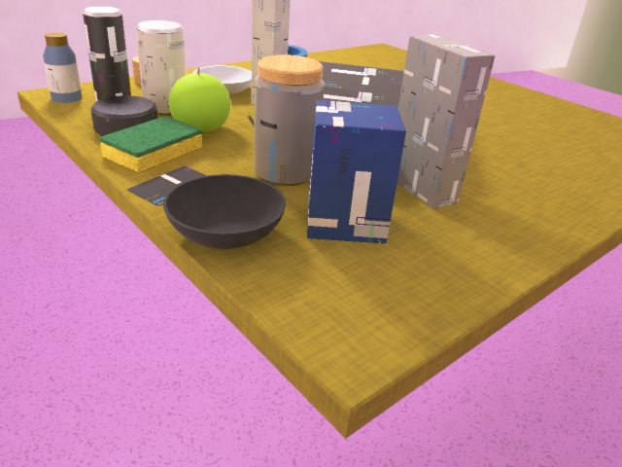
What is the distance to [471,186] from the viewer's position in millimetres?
661

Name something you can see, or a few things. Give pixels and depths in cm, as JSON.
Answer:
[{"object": "can", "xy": [121, 113], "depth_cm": 68.9}, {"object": "box", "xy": [354, 171], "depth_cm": 49.2}, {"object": "bowl", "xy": [224, 210], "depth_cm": 55.5}, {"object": "bottle", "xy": [61, 69], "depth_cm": 77.8}]

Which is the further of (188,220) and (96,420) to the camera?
(96,420)

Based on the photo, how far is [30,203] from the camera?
2310 millimetres

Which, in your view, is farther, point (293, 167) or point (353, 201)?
point (293, 167)

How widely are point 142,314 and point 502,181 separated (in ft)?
4.580

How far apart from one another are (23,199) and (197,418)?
1464 mm

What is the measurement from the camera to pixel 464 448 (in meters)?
1.419

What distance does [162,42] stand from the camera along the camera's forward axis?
73.2 cm

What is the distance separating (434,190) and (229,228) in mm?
232

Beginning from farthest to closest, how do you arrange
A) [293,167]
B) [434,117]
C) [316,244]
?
[293,167], [434,117], [316,244]

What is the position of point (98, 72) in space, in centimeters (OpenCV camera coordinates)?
(-30.9, -23.4, 77.2)

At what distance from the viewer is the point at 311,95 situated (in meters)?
0.571

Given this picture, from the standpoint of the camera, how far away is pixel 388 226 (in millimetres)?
523

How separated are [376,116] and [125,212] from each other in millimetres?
299

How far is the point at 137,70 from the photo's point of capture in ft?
2.901

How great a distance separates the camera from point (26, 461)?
129.6 centimetres

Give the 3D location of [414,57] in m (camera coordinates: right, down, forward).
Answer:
(0.113, -0.191, 0.578)
